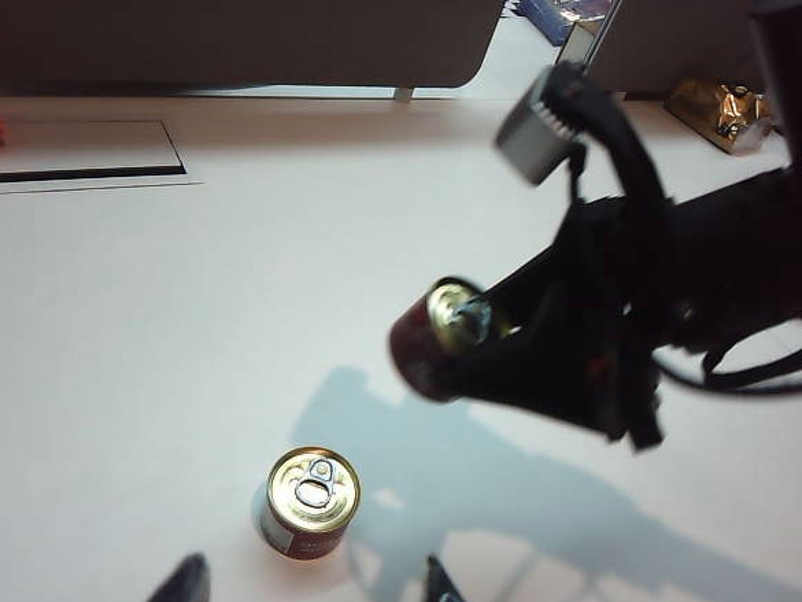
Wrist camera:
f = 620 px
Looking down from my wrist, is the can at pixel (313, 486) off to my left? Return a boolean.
true

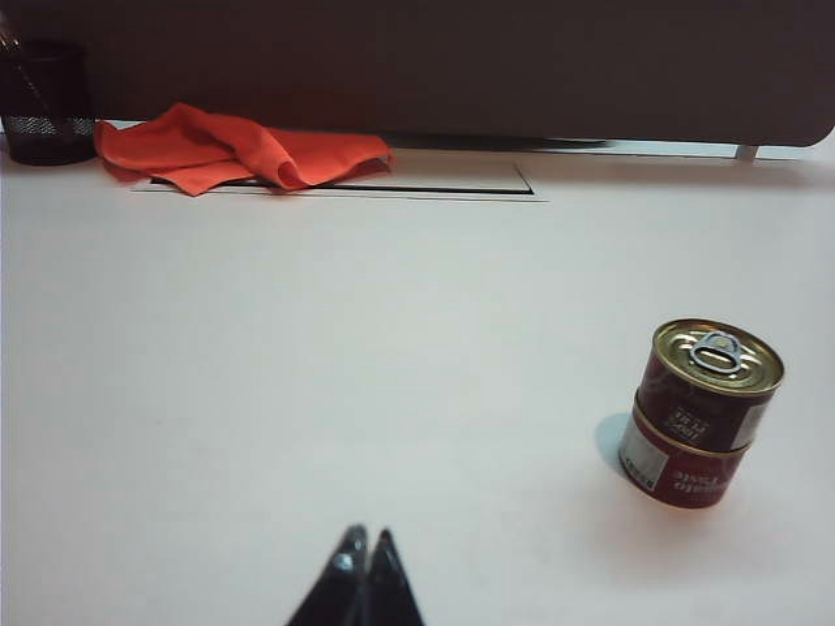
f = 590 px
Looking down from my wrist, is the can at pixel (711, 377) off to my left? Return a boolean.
false

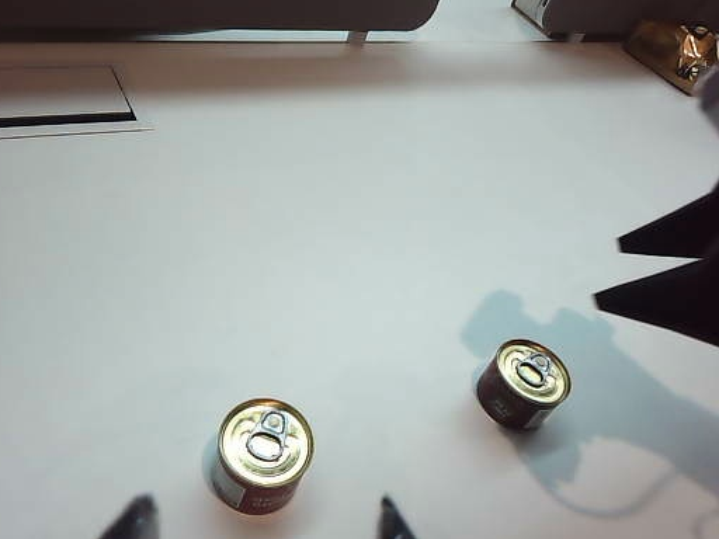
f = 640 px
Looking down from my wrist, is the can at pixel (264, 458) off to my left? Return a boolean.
true

